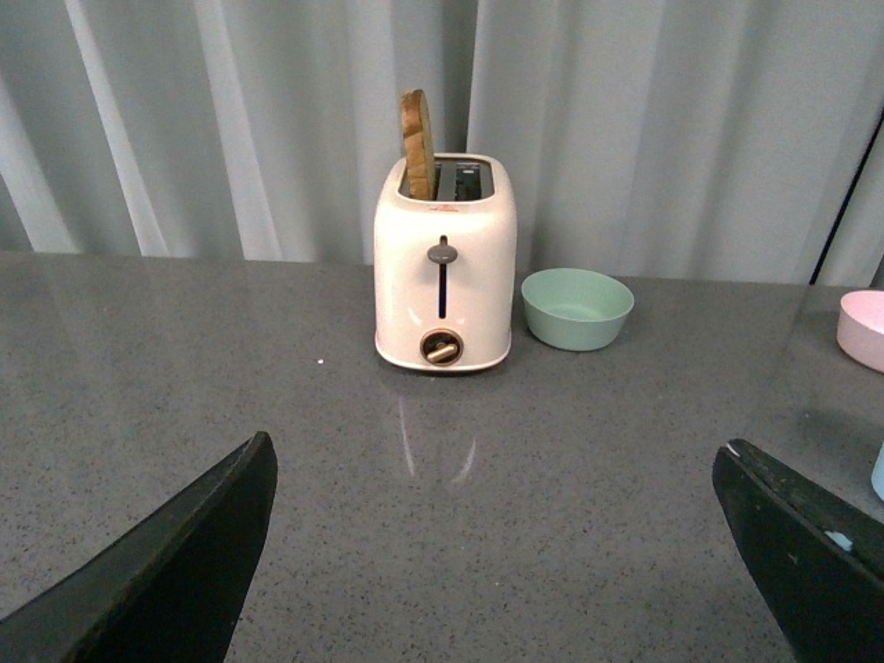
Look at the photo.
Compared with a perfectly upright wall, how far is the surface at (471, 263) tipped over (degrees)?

1 degree

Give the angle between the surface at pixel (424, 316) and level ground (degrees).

88 degrees

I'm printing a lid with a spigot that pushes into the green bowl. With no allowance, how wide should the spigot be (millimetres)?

117 mm

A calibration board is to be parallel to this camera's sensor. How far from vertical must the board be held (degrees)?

30 degrees

